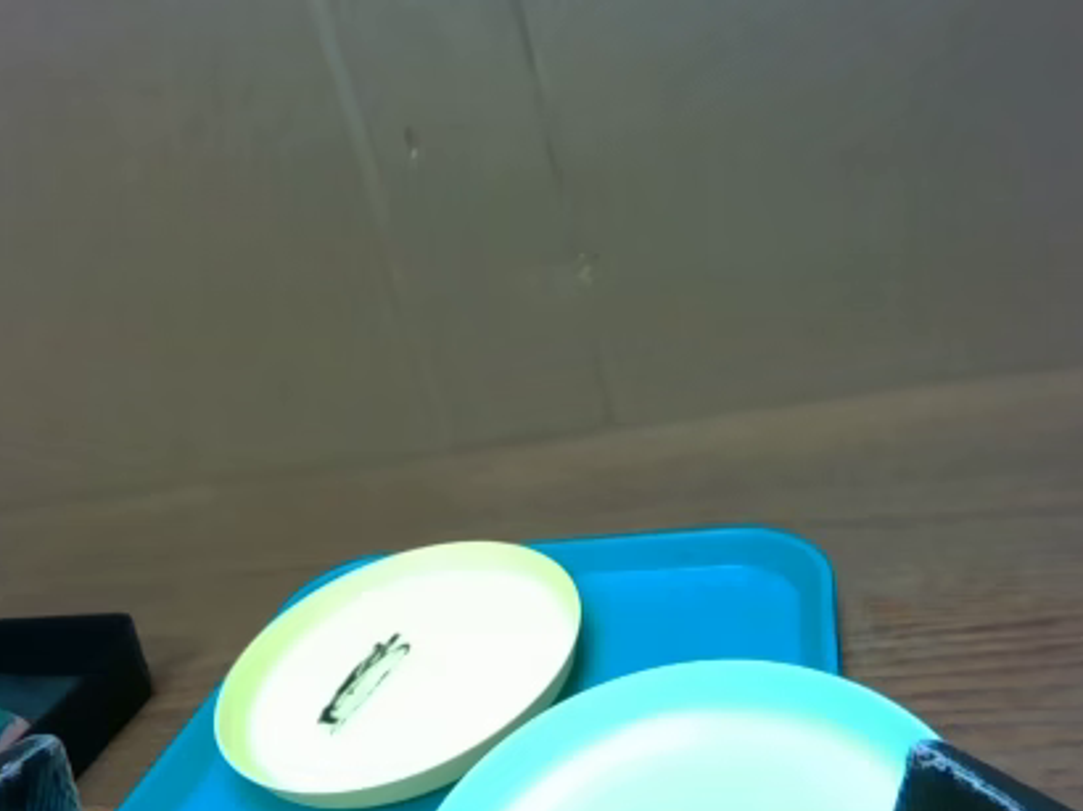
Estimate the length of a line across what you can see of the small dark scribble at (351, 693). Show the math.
Actual size ~ 6.1 cm
Edge pixels: (325, 723), (401, 638)
Size in pixels = sqrt((401 - 325)**2 + (723 - 638)**2) = 114 px
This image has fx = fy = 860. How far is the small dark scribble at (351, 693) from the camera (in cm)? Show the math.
Depth = focal length * actual size / size in pixels = 860 * 6.1 / 114 = 46.0 cm
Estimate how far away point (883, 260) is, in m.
0.530
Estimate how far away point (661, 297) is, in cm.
58.6
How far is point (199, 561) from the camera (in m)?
0.636
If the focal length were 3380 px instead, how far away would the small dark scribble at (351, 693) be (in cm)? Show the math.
Depth = focal length * actual size / size in pixels = 3380 * 6.1 / 114 = 180.9 cm
